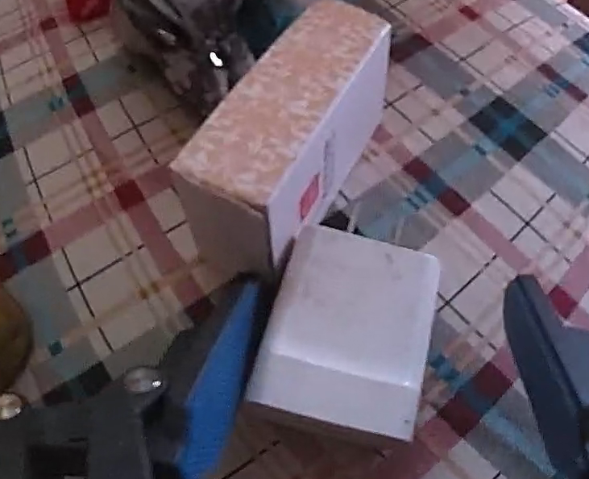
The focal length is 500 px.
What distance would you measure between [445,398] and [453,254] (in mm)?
44

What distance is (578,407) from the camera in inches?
2.71

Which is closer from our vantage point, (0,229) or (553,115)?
(0,229)

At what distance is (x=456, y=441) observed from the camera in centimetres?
11.4

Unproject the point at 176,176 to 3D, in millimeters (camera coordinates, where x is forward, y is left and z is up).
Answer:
(106, 26, 13)

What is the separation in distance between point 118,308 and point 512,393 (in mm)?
109

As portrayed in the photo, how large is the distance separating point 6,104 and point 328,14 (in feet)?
0.428

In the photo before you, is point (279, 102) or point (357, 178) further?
point (357, 178)

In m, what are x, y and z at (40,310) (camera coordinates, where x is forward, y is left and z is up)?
(0.128, 0.073, -0.022)

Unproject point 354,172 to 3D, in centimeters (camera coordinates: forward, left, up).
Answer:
(15.7, -1.9, 2.1)

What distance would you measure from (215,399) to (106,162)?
0.319ft

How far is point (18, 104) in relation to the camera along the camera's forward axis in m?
0.165

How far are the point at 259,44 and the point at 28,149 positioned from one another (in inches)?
3.57

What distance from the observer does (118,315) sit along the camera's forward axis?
129 mm

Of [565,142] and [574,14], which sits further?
[574,14]

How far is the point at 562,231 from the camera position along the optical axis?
0.470ft

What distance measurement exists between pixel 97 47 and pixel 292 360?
15.3 centimetres

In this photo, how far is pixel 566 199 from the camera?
14.9 cm

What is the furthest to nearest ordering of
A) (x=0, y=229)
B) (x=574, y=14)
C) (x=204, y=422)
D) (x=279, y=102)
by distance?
(x=574, y=14) → (x=0, y=229) → (x=279, y=102) → (x=204, y=422)

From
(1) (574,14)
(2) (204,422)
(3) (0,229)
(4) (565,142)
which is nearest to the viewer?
(2) (204,422)

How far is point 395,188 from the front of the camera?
154 mm

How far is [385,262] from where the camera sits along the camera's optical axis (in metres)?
0.116

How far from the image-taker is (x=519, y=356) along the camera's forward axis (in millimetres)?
99
